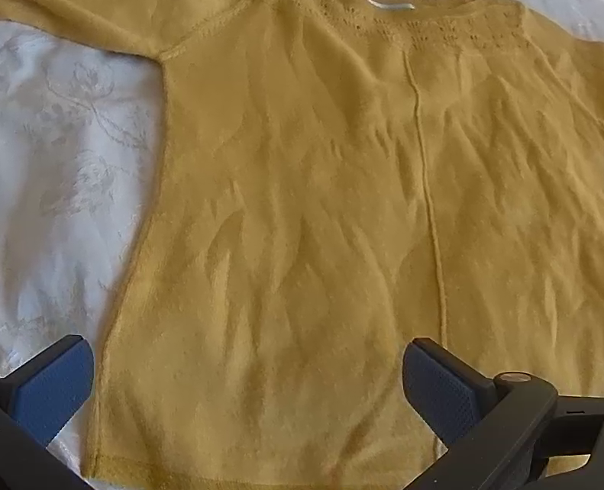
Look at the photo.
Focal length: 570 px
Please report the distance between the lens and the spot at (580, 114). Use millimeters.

Depth: 505 millimeters.

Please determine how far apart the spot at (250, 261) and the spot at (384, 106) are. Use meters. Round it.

0.18 meters

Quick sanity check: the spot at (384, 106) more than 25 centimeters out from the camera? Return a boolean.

True

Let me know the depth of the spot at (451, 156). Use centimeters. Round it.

About 45 centimeters from the camera.

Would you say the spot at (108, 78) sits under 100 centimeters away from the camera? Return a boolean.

True

